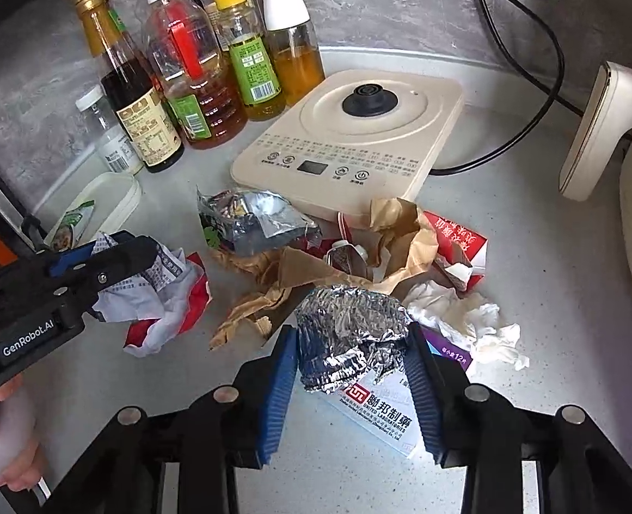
depth to the foil ball at <348, 335>:
11.7 cm
the medicine box at <381, 409>-to-spot at <347, 163> depth gap:
10.7 cm
farther-by the spot at <233, 322> vs the spot at <340, 343>:
8.3 cm
depth to the spot at <209, 214>:
20.9 cm
deeper of the spot at <339, 325> and the spot at <151, 66>:
The spot at <151, 66>
